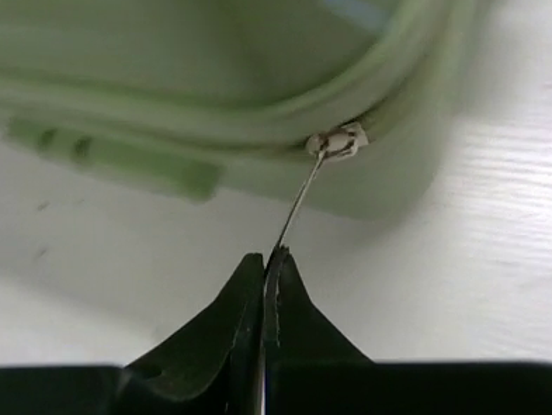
Input: I need the actual distance from the spot at pixel x=73, y=314 to the spot at pixel x=311, y=259, not the on-screen one. I need it in cm. Answer in a sentence.
Output: In the real scene, the spot at pixel x=73, y=314 and the spot at pixel x=311, y=259 are separated by 13.0 cm, point to point.
Input: Judge whether the spot at pixel x=10, y=331 lies more than 13 cm away from the camera.
Output: yep
Input: What distance separates the spot at pixel x=302, y=113 from the camera in cm? Answer in a sentence.
Output: The depth of the spot at pixel x=302, y=113 is 12.8 cm.
Input: What's the depth to the spot at pixel x=73, y=314 in cm? Answer in a sentence.
Output: From where the picture was taken, the spot at pixel x=73, y=314 is about 29.1 cm away.
Input: How far into the scene is the spot at pixel x=44, y=259, counting from the camera in cm? Answer in a sentence.
Output: Relative to the camera, the spot at pixel x=44, y=259 sits at a depth of 30.5 cm.
Input: Is the gap between the camera and the spot at pixel x=311, y=259 smaller than 40 cm?
Output: yep
